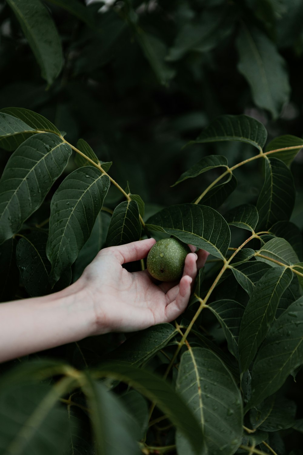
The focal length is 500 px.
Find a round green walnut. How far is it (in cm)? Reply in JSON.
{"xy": [167, 259], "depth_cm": 47.7}
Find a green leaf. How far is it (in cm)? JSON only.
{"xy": [73, 216], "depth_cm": 45.2}
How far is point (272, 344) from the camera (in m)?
0.42
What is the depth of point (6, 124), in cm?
45.6
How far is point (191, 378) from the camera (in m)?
0.41
